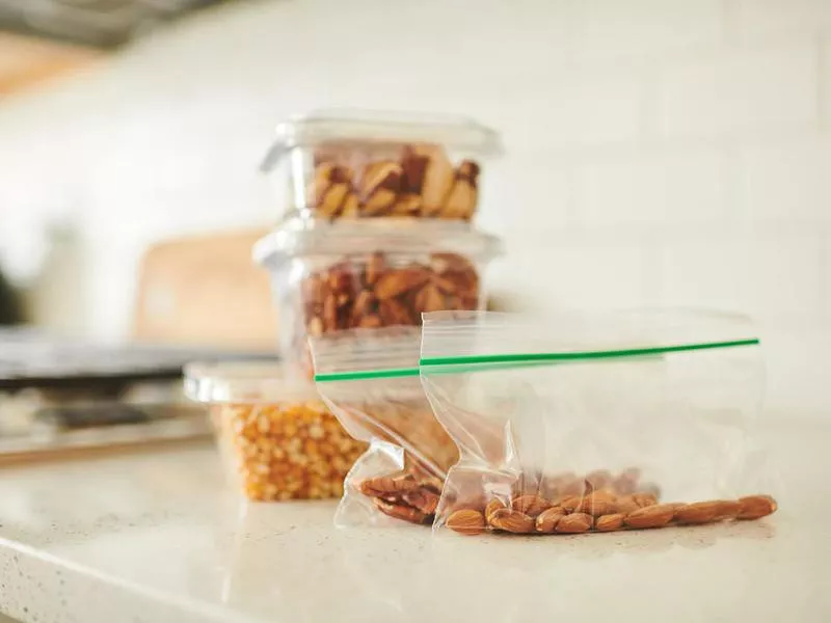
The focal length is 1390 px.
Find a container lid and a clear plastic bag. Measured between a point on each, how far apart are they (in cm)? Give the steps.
Container lid: pixel (374, 239), depth ≈ 74.5 cm
Clear plastic bag: pixel (597, 421), depth ≈ 65.2 cm
Difference in the image plane ≈ 14.1 cm
Depth difference = 74.5 - 65.2 = 9.3 cm
Straight-line distance = √(difference in the image plane² + depth difference²) = √(14.1² + 9.3²) = 16.9 cm
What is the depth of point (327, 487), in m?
0.72
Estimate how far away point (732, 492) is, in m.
0.65
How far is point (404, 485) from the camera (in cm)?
65.1
